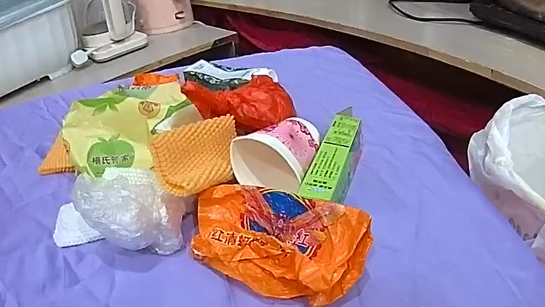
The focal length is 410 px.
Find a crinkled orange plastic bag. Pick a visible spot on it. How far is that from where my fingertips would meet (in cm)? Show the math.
Where the fingertips would meet: pixel (229, 302), depth ≈ 13.1 cm
Crinkled orange plastic bag: pixel (286, 245), depth ≈ 30.0 cm
Forward = object depth − fingertip depth = 30.0 − 13.1 = 16.9 cm
Right of the fingertips ≈ 4.2 cm
Down from the fingertips ≈ 0.2 cm
Total distance = √(forward² + right² + down²) = √(16.9² + 4.2² + 0.2²) = 17.4 cm
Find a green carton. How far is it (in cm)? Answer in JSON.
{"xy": [329, 174], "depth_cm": 34.0}
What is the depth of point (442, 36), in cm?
60.6
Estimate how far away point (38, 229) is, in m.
0.385
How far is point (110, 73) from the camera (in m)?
0.806
